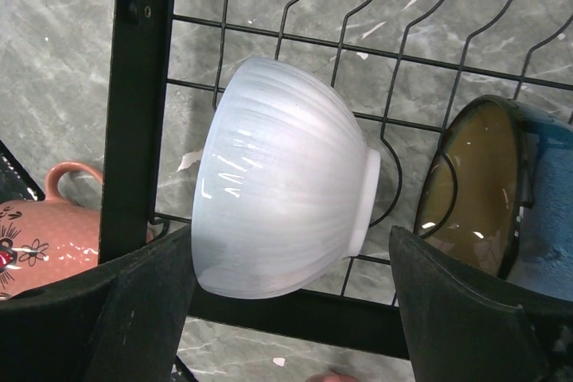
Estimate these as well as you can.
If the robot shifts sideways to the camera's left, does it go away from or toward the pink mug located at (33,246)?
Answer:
toward
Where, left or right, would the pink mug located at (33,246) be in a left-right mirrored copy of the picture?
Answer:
right
